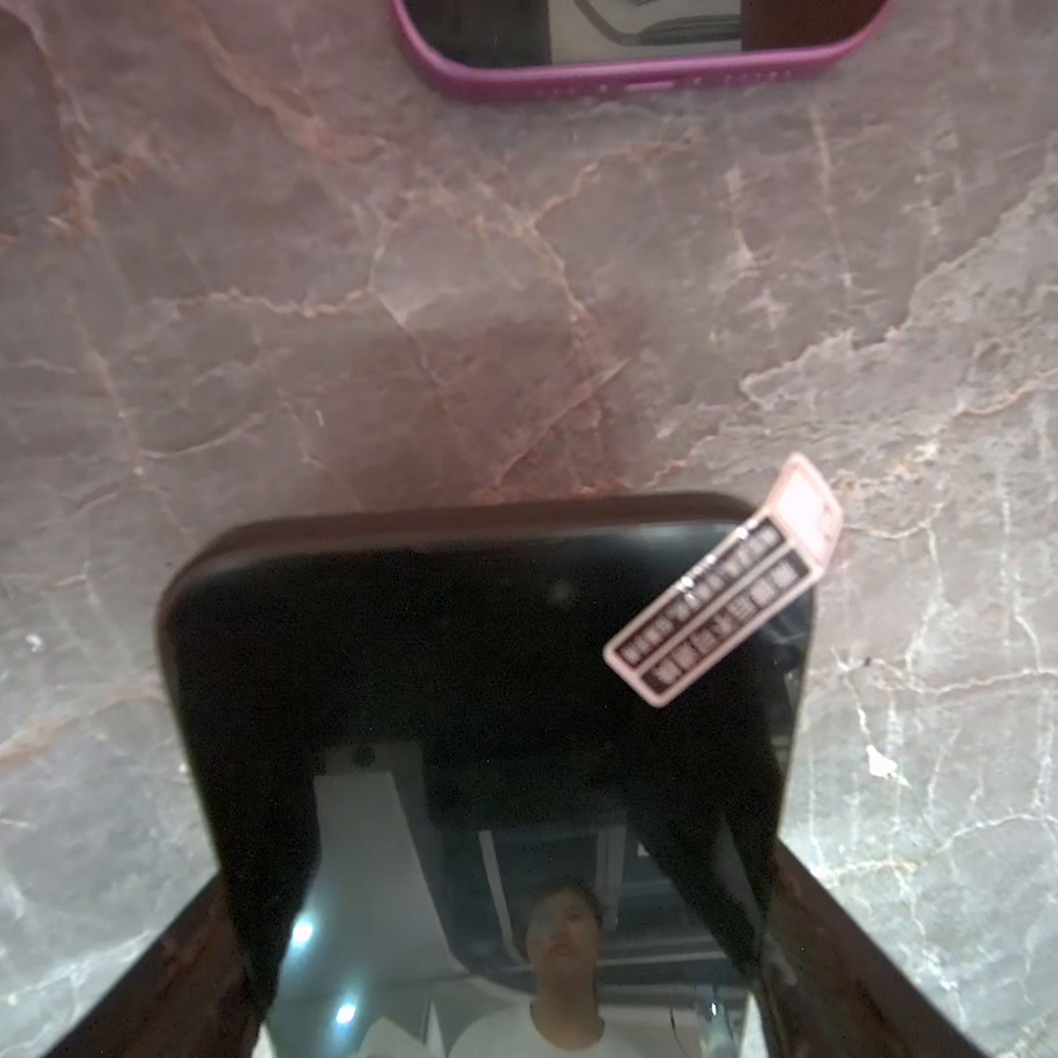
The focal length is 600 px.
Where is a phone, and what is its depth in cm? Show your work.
Pixel: (492, 49)
Endpoints: (405, 50), (852, 50)
Apparent size = 852 - 405 = 447 px
Actual size ≈ 6.3 cm
Depth = focal length · actual size / apparent size = 600 · 6.3 / 447 = 8.5 cm
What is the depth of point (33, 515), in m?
0.088
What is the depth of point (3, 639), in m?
0.090
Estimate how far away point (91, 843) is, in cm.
9.8
